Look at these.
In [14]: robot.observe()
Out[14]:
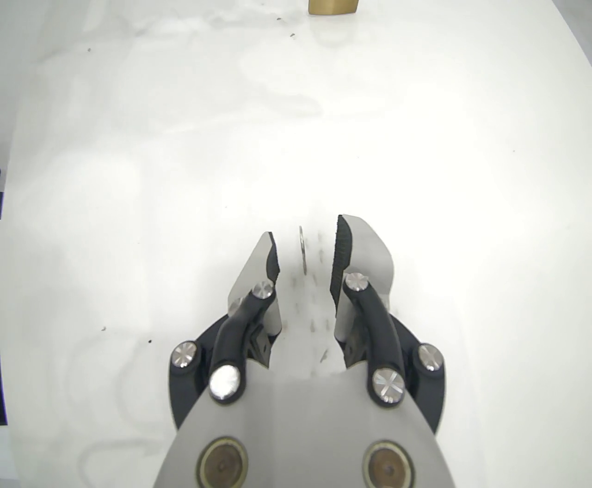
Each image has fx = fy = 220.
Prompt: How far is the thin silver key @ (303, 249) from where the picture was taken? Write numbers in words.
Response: Fifteen centimetres.

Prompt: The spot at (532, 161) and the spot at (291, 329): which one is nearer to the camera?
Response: The spot at (291, 329).

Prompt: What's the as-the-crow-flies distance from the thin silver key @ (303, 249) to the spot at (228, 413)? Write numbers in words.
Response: Ten centimetres.

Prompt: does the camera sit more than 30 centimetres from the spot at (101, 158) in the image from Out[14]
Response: No.

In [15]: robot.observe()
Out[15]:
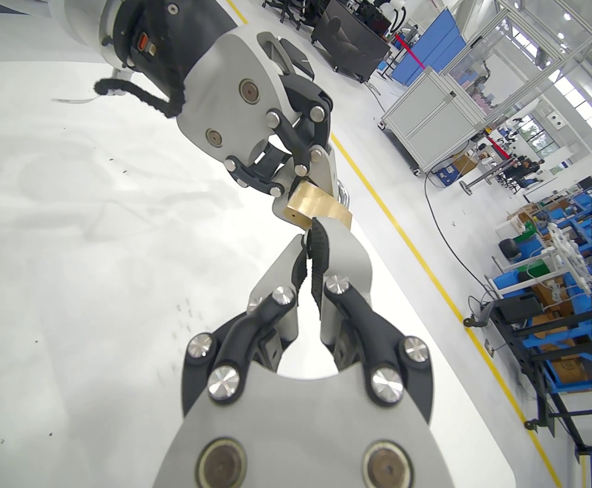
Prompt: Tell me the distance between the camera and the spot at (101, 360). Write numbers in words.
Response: Seventeen centimetres.

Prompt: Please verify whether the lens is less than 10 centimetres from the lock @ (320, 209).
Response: No.

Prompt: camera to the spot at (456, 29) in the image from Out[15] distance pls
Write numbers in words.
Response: Four hundred seventy-three centimetres.

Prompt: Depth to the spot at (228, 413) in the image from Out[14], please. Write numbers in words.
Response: Five centimetres.

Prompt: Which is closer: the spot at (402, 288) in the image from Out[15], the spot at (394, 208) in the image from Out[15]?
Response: The spot at (402, 288) in the image from Out[15].

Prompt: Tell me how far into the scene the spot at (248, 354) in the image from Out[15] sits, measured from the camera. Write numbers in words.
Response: Seven centimetres.

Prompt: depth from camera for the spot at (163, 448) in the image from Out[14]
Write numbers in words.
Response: Twelve centimetres.

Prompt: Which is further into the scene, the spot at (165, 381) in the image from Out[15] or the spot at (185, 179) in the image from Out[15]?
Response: The spot at (185, 179) in the image from Out[15].

